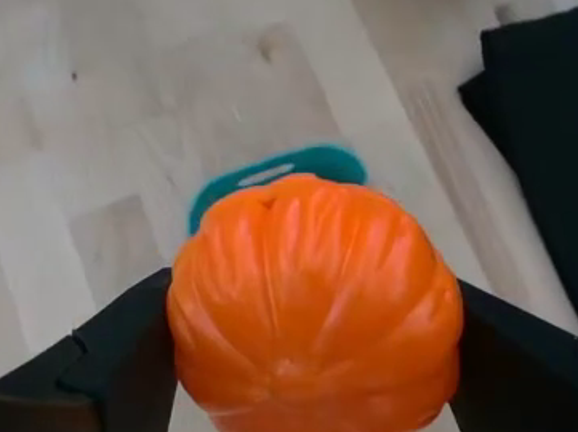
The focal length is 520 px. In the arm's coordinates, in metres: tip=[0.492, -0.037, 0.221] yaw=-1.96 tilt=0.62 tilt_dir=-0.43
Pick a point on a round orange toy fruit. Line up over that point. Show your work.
Round orange toy fruit: pixel (316, 308)
Spot straight below the gripper: (316, 300)
Error right in the image ~ -0.004 m
Error up in the image ~ -0.005 m
Image right, in the arm's axes = (cos(yaw), sin(yaw)) = (cos(-1.96), sin(-1.96)) = (-0.379, -0.925)
Image up, in the arm's axes = (-sin(yaw), cos(yaw)) = (0.925, -0.379)
Move = error right * image right + error up * image up = -0.004 * (-0.379, -0.925) + (-0.005) * (0.925, -0.379) = (-0.003, 0.006) m
Target = tip + move = (0.492, -0.037) + (-0.003, 0.006) = (0.489, -0.031) m
Distance to move = sqrt((-0.003)**2 + 0.006**2) = 0.007 m
Already lined up (within 0.02 m)? 0.007 < 0.02, so yes
